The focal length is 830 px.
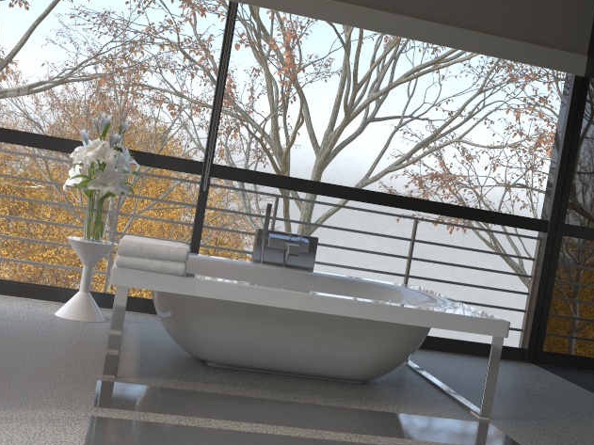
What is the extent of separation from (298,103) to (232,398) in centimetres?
426

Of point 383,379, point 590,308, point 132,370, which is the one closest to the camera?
point 132,370

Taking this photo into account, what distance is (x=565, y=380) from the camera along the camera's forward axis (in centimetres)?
570

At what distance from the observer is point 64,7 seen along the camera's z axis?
7.54 metres

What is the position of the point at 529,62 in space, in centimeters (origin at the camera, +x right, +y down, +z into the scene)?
(170, -117, 606)

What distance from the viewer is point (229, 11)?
18.6ft

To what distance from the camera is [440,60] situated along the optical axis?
19.1 metres

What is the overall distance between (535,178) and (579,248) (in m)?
2.59

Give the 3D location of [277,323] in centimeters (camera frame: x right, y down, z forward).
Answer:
(-10, 50, 416)

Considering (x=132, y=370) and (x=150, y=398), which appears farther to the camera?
(x=132, y=370)

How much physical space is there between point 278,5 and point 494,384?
299 cm

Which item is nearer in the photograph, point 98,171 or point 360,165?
point 98,171

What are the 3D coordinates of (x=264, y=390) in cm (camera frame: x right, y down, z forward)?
(-16, 81, 401)

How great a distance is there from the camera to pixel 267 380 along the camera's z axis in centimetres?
425

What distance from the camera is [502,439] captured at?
3791mm

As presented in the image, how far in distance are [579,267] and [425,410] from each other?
222 cm

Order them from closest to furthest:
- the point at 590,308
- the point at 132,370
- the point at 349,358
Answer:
1. the point at 132,370
2. the point at 349,358
3. the point at 590,308

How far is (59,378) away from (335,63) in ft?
15.8

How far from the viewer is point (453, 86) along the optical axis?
8.05 m

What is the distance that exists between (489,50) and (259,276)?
244 centimetres

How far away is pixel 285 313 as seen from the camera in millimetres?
4147

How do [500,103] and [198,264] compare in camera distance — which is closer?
[198,264]

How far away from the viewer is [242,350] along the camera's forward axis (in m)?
4.23
